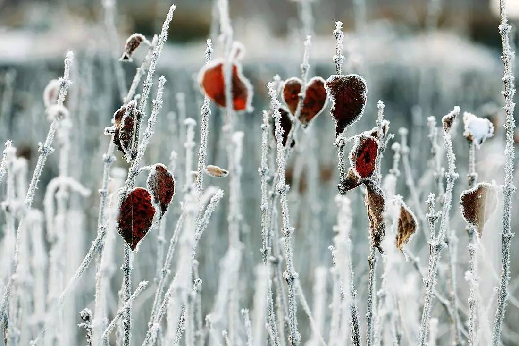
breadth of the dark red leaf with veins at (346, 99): 24 mm
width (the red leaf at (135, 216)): 23 mm
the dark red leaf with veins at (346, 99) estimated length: 38 mm
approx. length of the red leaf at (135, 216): 40 mm
